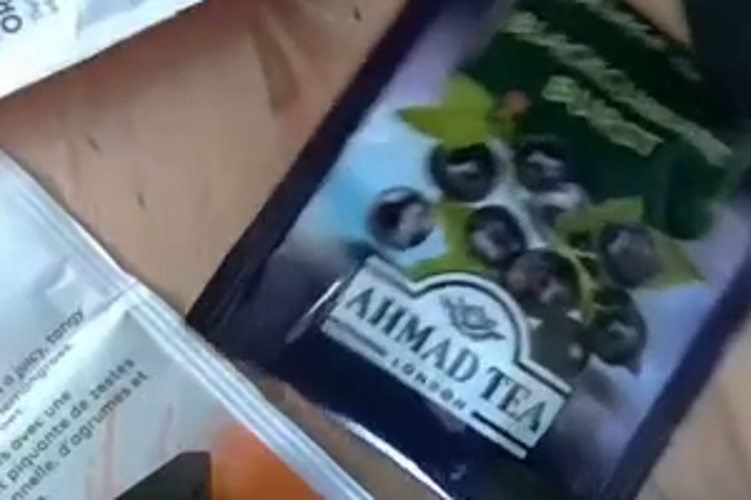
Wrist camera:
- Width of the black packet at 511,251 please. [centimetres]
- I'd estimate 6.4 cm.
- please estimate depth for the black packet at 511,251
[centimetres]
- The camera is 11.4 cm from the black packet at 511,251.
